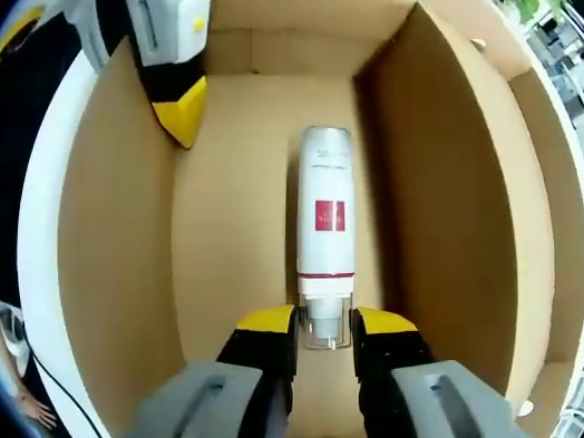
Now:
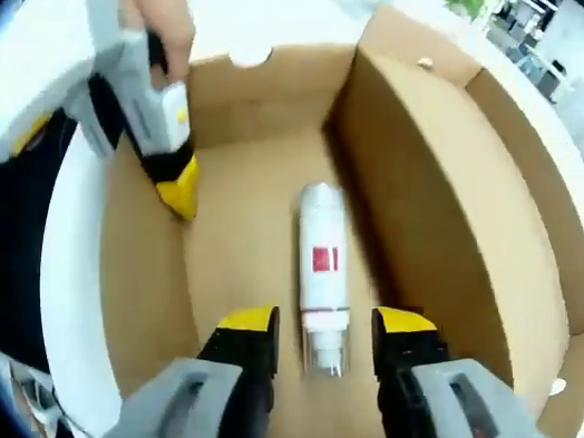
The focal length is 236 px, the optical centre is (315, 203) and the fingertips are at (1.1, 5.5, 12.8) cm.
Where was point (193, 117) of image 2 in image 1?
[212, 33]
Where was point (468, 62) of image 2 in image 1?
[520, 57]
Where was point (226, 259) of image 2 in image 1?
[220, 199]
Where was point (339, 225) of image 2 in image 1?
[349, 177]
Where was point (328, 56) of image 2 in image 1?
[383, 2]
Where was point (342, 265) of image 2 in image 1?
[350, 225]
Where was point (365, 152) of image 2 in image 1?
[400, 112]
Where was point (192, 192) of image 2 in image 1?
[193, 118]
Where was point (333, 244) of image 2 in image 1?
[339, 198]
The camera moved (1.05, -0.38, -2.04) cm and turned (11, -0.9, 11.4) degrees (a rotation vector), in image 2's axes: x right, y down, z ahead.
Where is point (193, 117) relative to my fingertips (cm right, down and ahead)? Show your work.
Match in image 1: (212, 33)
Lens distortion: too large to triangulate
Depth: about 15.7 cm
Right of the camera: about -9.5 cm
Down from the camera: about -6.7 cm
Offset = (right, down, depth) - fingertips = (-9.5, -6.7, 15.7) - (1.1, 5.5, 12.8) = (-10.6, -12.2, 2.9) cm
Between the fingers? no
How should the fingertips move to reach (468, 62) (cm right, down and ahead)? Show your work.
Match in image 1: (520, 57)
Lens distortion: too large to triangulate
Depth: about 16.1 cm
Right of the camera: about 14.8 cm
Down from the camera: about -13.6 cm
Offset = (right, down, depth) - fingertips = (14.8, -13.6, 16.1) - (1.1, 5.5, 12.8) = (13.7, -19.1, 3.3) cm
Between the fingers? no
